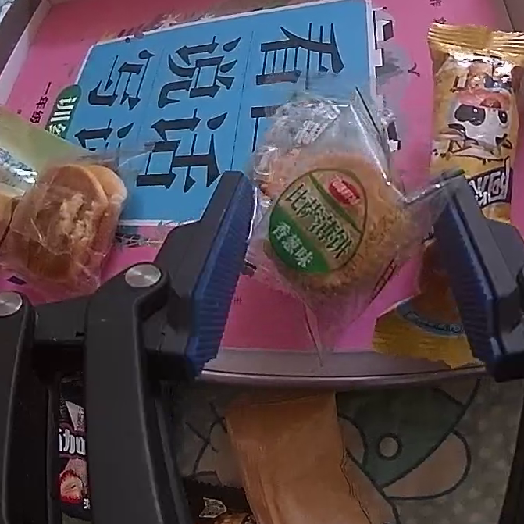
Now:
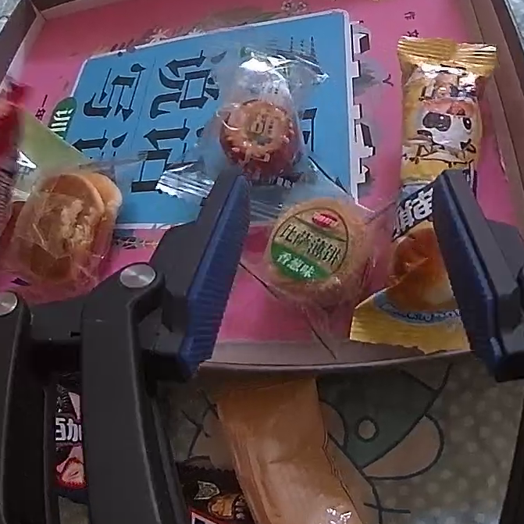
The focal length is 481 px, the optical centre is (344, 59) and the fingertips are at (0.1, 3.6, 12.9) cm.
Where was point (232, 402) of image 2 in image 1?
[243, 418]
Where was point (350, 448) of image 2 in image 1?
[370, 467]
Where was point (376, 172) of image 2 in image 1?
[402, 168]
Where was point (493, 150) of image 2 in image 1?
out of view
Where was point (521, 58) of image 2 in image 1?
out of view
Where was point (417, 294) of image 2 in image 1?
[446, 303]
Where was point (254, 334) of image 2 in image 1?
[265, 342]
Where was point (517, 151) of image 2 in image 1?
out of view
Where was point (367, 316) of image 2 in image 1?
[391, 327]
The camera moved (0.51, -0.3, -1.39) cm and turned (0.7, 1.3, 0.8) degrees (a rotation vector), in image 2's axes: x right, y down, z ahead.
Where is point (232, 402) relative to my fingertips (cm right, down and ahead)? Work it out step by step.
Match in image 1: (243, 418)
Lens distortion: too large to triangulate
Depth ≈ 12.1 cm
Right of the camera ≈ -3.6 cm
Down from the camera ≈ 10.9 cm
From the fingertips = (right, down, depth) − fingertips = (-3.6, 10.9, 12.1) − (0.1, 3.6, 12.9) = (-3.7, 7.3, -0.8) cm
Between the fingers? no
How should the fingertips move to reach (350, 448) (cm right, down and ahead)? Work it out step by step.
Match in image 1: (370, 467)
Lens distortion: too large to triangulate
Depth ≈ 11.8 cm
Right of the camera ≈ 0.2 cm
Down from the camera ≈ 12.6 cm
From the fingertips = (right, down, depth) − fingertips = (0.2, 12.6, 11.8) − (0.1, 3.6, 12.9) = (0.1, 9.0, -1.1) cm
Between the fingers? no
